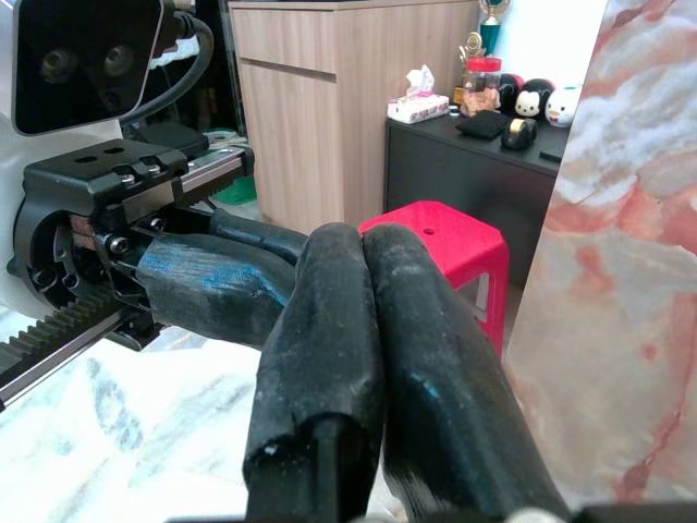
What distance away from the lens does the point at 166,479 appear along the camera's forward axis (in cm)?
87.5

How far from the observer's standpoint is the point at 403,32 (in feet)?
3.167

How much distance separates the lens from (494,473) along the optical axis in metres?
0.061

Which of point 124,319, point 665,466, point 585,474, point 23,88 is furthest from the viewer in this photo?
point 585,474

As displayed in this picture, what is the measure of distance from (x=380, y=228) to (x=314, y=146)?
1020mm

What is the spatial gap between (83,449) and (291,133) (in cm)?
87.0

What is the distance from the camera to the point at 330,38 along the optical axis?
900mm

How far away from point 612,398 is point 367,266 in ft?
1.347

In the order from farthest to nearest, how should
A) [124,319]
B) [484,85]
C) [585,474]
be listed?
[484,85] → [585,474] → [124,319]

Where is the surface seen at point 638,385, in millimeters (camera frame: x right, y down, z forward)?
(250, 111, 370)

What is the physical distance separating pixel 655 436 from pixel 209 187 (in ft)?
1.389

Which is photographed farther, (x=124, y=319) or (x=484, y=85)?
(x=484, y=85)

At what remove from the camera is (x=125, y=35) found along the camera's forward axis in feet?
0.407

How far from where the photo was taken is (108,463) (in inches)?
35.97

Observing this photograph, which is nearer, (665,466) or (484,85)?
(665,466)

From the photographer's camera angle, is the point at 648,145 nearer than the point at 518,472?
No

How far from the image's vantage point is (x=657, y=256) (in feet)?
1.017

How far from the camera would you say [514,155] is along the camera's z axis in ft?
2.698

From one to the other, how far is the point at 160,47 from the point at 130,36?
0.017 m

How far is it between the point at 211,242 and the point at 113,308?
3.9 cm

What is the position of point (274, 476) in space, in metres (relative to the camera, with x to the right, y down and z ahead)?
(-0.009, 0.030, 0.058)

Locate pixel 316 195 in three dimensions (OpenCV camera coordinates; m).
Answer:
(-0.077, -0.154, 1.148)

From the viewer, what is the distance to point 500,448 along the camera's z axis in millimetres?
64
